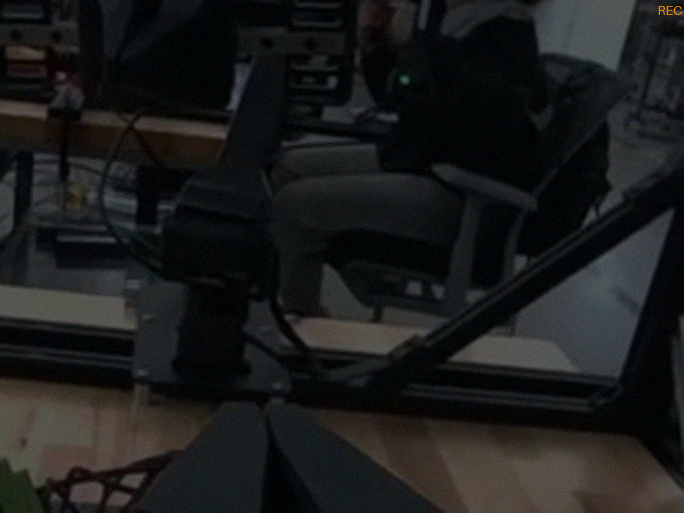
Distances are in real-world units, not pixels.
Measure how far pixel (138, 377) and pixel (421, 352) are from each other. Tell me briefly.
About 22.8 cm.
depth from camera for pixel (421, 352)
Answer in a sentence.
It's 73.3 cm away.
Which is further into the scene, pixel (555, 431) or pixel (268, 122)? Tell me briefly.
Pixel (555, 431), by depth.
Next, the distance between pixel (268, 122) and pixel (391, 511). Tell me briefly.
59.8 cm
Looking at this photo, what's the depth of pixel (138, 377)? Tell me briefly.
About 67.3 cm from the camera.
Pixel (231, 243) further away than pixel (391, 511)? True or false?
true
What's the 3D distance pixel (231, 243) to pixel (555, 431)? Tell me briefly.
roughly 31.6 cm
